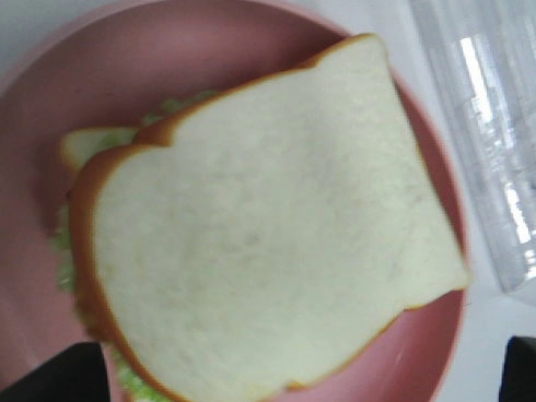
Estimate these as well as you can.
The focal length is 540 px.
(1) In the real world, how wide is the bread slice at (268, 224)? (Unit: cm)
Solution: 12.5cm.
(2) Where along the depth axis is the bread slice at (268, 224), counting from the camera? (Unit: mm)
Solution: 175mm.
